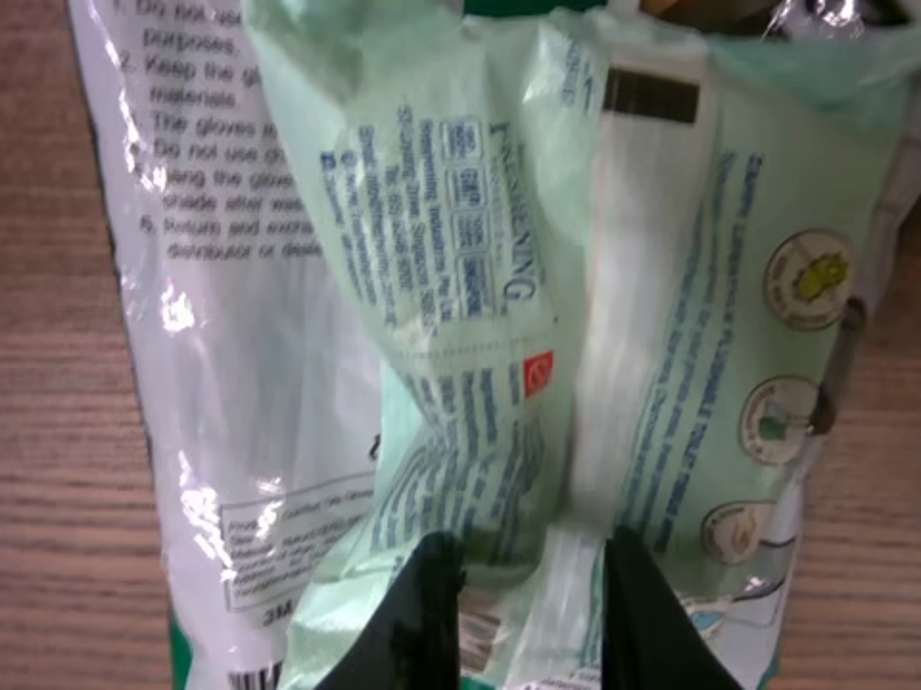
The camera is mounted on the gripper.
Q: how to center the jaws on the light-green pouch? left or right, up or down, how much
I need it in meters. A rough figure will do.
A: 0.01 m to the right and 0.06 m up to line up with the light-green pouch.
